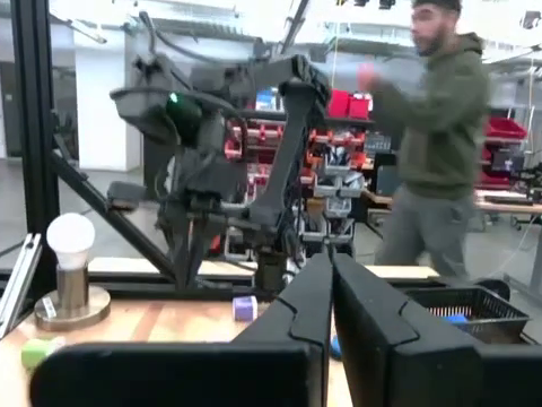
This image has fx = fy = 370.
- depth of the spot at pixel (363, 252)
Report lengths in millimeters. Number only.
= 3227
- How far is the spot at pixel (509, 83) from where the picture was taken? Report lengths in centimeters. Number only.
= 470.4
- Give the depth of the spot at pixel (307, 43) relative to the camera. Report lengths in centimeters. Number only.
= 462.7
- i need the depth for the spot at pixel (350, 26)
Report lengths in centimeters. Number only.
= 459.5
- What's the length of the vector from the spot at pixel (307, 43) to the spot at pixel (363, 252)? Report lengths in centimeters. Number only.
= 285.7
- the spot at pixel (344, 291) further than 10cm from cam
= No.
